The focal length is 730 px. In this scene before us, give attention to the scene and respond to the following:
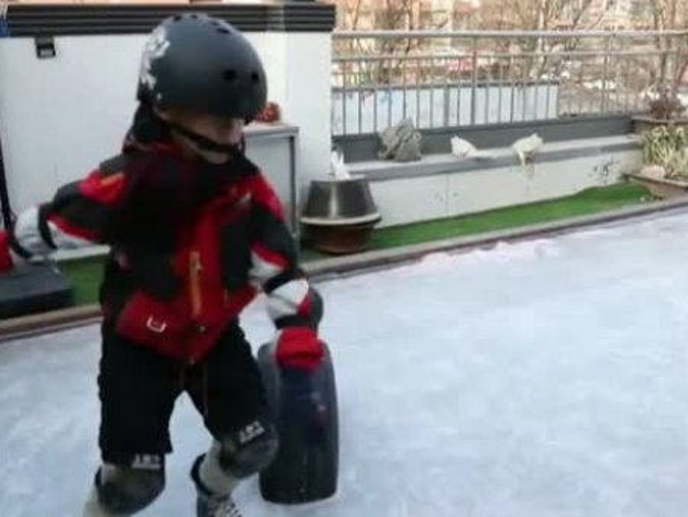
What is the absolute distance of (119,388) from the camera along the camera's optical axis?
1432mm

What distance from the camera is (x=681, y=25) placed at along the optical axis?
8342mm

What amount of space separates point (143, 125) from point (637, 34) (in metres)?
6.38

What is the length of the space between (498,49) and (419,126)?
1.25 m

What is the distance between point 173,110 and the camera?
127 centimetres

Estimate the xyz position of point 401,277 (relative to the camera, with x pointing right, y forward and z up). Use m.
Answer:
(0.31, 3.93, -0.10)

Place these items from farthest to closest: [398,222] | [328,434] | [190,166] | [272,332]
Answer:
[398,222] → [272,332] → [328,434] → [190,166]

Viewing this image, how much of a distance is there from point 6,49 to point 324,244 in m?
1.99

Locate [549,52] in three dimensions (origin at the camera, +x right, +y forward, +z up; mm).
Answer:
(1713, 6224, 1724)

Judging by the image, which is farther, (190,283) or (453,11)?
(453,11)

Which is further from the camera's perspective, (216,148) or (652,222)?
(652,222)

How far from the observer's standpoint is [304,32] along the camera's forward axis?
169 inches

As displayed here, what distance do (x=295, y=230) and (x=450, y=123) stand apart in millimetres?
2006

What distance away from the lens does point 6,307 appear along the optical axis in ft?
10.4

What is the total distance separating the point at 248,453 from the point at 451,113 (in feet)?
15.2

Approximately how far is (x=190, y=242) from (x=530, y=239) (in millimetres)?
3574

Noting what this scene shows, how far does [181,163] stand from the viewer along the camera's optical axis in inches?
51.6

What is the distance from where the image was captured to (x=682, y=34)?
668cm

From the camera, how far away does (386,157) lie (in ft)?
16.8

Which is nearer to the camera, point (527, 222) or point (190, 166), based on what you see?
point (190, 166)

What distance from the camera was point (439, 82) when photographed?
18.7 ft

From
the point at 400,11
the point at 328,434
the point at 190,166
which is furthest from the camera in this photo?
the point at 400,11

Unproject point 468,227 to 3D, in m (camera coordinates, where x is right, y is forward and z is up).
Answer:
(0.83, 4.96, 0.21)
